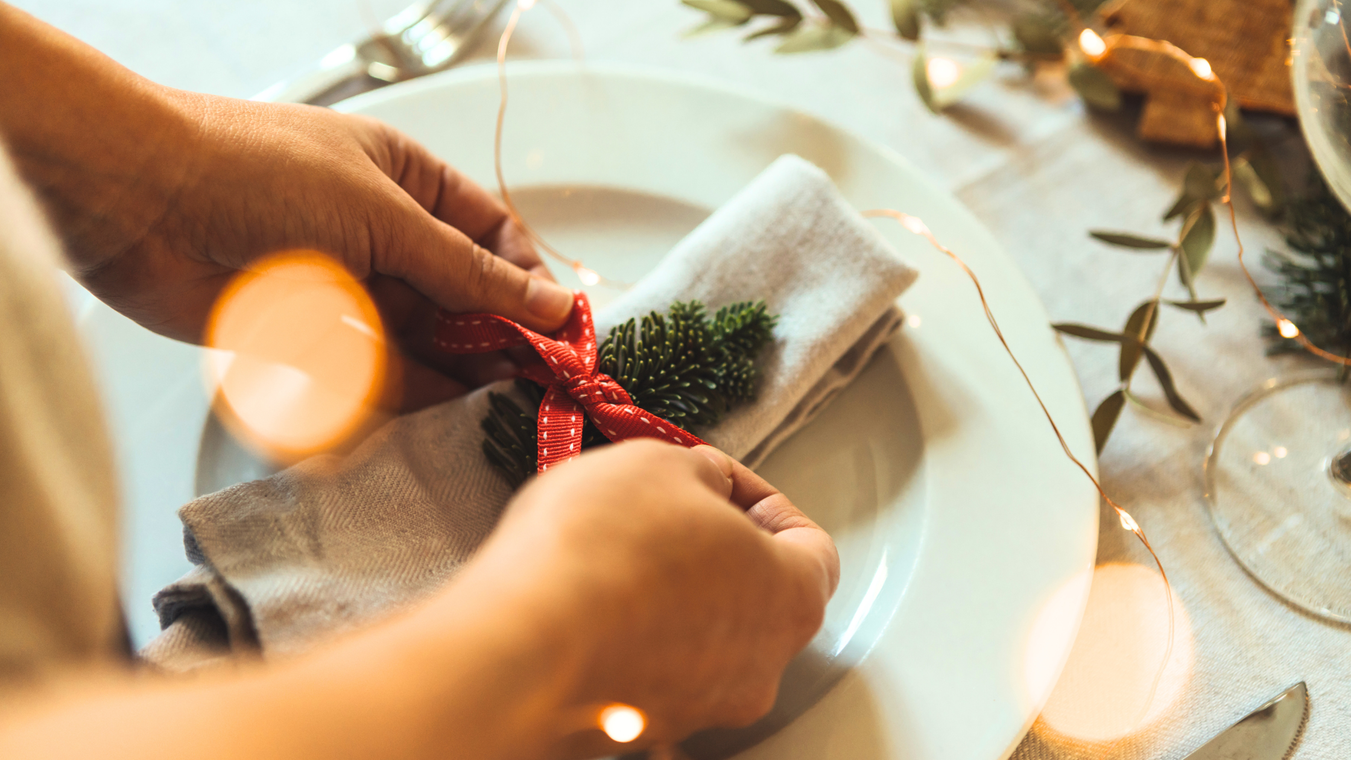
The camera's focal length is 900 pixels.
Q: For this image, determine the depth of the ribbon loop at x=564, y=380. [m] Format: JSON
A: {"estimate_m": 0.234}
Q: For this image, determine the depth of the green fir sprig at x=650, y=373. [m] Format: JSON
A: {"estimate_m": 0.240}
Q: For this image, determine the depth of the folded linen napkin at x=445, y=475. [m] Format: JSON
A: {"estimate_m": 0.237}
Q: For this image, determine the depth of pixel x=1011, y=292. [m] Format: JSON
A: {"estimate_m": 0.278}
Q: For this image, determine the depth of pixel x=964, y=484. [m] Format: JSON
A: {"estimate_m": 0.256}
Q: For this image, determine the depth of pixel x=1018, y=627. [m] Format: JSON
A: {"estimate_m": 0.233}
